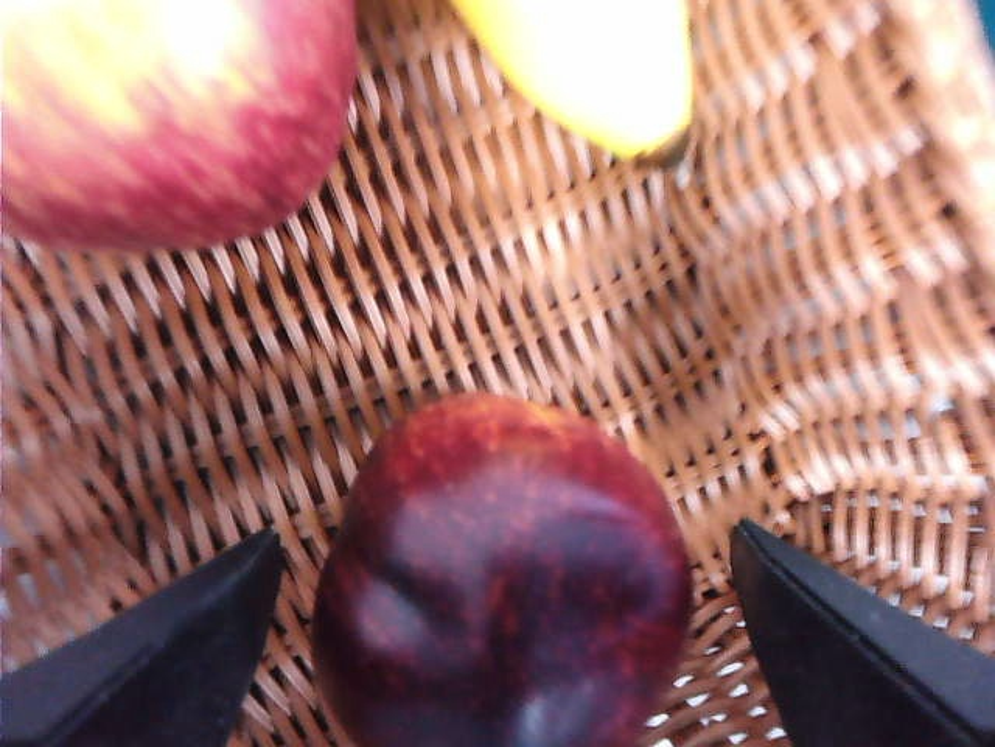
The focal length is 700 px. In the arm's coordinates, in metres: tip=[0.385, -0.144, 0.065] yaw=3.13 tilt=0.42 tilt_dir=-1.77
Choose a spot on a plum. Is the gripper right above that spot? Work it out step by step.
Plum: pixel (506, 578)
Where the gripper would land: (514, 544)
Gap right in the picture ≈ -0.004 m
Gap up in the picture ≈ 0.001 m
Picture right, in the arm's axes = (cos(yaw), sin(yaw)) = (cos(3.13), sin(3.13)) = (-1.000, 0.012)
Picture up, in the arm's axes = (-sin(yaw), cos(yaw)) = (-0.012, -1.000)
Move = gap right × picture right + gap up × picture up = -0.004 × (-1.000, 0.012) + 0.001 × (-0.012, -1.000) = (0.004, -0.001) m
New position = tip + move = (0.385, -0.144) + (0.004, -0.001) = (0.389, -0.145) m
Length of the move = √(0.004² + (-0.001)²) = 0.004 m
Lined up (within 0.02 m)? 0.004 < 0.02, so yes
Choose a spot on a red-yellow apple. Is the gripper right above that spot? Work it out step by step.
Red-yellow apple: pixel (157, 109)
Where the gripper would land: (514, 544)
Gap right in the picture ≈ -0.047 m
Gap up in the picture ≈ 0.059 m
Picture right, in the arm's axes = (cos(yaw), sin(yaw)) = (cos(3.13), sin(3.13)) = (-1.000, 0.012)
Picture up, in the arm's axes = (-sin(yaw), cos(yaw)) = (-0.012, -1.000)
Move = gap right × picture right + gap up × picture up = -0.047 × (-1.000, 0.012) + 0.059 × (-0.012, -1.000) = (0.046, -0.060) m
New position = tip + move = (0.385, -0.144) + (0.046, -0.060) = (0.431, -0.204) m
Length of the move = √(0.046² + (-0.060)²) = 0.076 m
Lined up (within 0.02 m)? 0.076 ≥ 0.02, so no
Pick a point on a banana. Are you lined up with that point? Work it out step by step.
Banana: pixel (599, 64)
Where the gripper would land: (514, 544)
Gap right in the picture ≈ 0.015 m
Gap up in the picture ≈ 0.082 m
Picture right, in the arm's axes = (cos(yaw), sin(yaw)) = (cos(3.13), sin(3.13)) = (-1.000, 0.012)
Picture up, in the arm's axes = (-sin(yaw), cos(yaw)) = (-0.012, -1.000)
Move = gap right × picture right + gap up × picture up = 0.015 × (-1.000, 0.012) + 0.082 × (-0.012, -1.000) = (-0.016, -0.082) m
New position = tip + move = (0.385, -0.144) + (-0.016, -0.082) = (0.369, -0.226) m
Length of the move = √((-0.016)² + (-0.082)²) = 0.084 m
Lined up (within 0.02 m)? 0.084 ≥ 0.02, so no
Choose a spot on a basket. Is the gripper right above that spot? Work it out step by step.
Basket: pixel (544, 280)
Where the gripper would land: (514, 544)
Gap right in the picture ≈ 0.009 m
Gap up in the picture ≈ 0.051 m
Picture right, in the arm's axes = (cos(yaw), sin(yaw)) = (cos(3.13), sin(3.13)) = (-1.000, 0.012)
Picture up, in the arm's axes = (-sin(yaw), cos(yaw)) = (-0.012, -1.000)
Move = gap right × picture right + gap up × picture up = 0.009 × (-1.000, 0.012) + 0.051 × (-0.012, -1.000) = (-0.010, -0.051) m
New position = tip + move = (0.385, -0.144) + (-0.010, -0.051) = (0.375, -0.195) m
Length of the move = √((-0.010)² + (-0.051)²) = 0.052 m
Lined up (within 0.02 m)? 0.052 ≥ 0.02, so no
